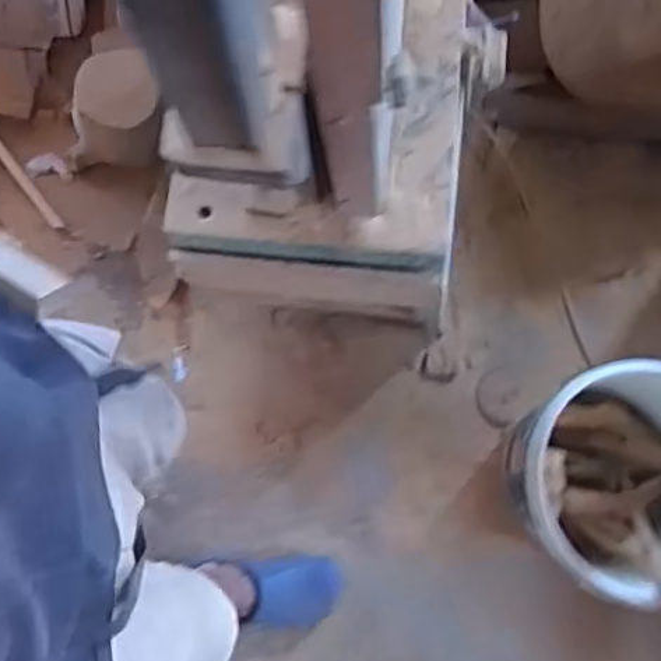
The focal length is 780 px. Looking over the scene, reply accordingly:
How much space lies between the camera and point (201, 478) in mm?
1405

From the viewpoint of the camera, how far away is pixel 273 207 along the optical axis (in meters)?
0.896

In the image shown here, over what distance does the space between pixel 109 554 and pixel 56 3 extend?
1.224 meters

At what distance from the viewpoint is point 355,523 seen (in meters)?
1.380

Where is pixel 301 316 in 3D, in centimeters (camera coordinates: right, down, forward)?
(-5.3, -3.1, 142.8)

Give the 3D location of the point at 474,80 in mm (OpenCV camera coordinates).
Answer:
(196, -342, 1024)

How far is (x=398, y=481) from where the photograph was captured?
1386 millimetres

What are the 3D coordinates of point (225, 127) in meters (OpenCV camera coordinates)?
(-0.066, -0.129, 0.479)

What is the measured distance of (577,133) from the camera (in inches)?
56.99

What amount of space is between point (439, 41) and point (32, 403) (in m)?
0.733

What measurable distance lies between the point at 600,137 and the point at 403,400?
62.0cm

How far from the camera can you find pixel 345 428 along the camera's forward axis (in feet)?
4.640

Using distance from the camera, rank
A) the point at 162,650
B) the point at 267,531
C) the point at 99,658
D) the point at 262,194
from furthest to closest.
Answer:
the point at 267,531, the point at 262,194, the point at 162,650, the point at 99,658

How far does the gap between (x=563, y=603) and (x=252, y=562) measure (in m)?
0.498

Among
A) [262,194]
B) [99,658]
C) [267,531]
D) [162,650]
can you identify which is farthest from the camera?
[267,531]

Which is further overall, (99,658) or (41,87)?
(41,87)

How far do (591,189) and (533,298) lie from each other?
242mm

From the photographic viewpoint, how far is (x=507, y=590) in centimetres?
131.3

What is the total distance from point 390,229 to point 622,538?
64.1cm

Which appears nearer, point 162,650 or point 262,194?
point 162,650

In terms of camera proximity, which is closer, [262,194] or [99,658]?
[99,658]

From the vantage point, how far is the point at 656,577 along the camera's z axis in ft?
3.547

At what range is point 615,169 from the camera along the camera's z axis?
144.5cm
